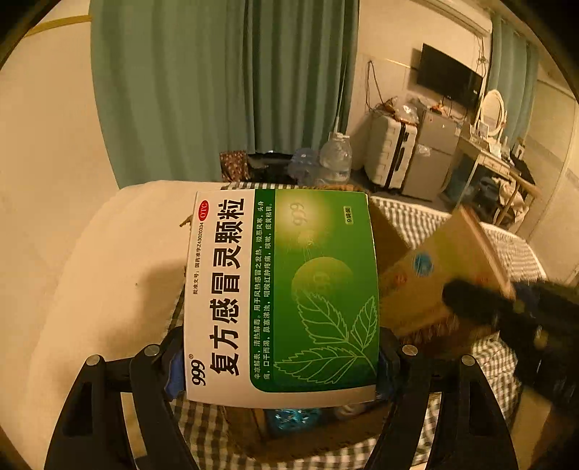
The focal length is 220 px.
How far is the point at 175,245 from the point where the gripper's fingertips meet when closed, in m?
0.331

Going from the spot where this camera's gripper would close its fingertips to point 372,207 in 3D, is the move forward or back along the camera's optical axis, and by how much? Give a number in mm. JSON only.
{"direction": "forward", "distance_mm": 127}

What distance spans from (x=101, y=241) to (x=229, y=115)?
1437 millimetres

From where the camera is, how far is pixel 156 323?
286 mm

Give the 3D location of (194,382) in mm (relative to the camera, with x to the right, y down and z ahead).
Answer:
(-31, 49, 66)

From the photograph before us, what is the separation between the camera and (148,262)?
360mm

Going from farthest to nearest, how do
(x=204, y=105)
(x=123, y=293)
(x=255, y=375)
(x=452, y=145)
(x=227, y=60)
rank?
(x=452, y=145)
(x=227, y=60)
(x=204, y=105)
(x=123, y=293)
(x=255, y=375)

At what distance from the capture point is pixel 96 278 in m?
0.317

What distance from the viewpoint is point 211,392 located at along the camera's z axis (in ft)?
0.214

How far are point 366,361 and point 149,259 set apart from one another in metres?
0.405

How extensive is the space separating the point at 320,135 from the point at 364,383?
6.641 feet

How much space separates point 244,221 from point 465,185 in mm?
2158

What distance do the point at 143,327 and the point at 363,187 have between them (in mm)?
1765

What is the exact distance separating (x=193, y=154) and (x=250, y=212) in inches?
39.77

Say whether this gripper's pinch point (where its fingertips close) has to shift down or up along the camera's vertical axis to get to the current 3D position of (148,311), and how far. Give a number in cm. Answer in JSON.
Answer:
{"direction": "down", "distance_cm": 6.6}

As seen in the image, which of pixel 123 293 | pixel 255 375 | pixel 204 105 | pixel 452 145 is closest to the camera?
pixel 255 375

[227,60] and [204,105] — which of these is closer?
[204,105]

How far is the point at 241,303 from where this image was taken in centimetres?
7.7

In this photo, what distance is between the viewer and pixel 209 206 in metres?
0.088

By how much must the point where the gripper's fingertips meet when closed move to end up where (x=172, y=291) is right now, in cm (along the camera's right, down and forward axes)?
(-17.5, 3.7, 19.5)

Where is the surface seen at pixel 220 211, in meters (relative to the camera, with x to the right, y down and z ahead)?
(-0.024, -0.014, 0.087)

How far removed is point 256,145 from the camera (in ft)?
6.221

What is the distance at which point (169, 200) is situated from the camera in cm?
48.1

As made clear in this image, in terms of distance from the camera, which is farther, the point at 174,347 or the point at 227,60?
the point at 227,60

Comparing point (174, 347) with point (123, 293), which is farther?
point (123, 293)

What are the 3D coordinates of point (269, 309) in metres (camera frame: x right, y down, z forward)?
(-0.004, 0.022, 0.076)

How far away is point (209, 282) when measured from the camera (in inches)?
3.09
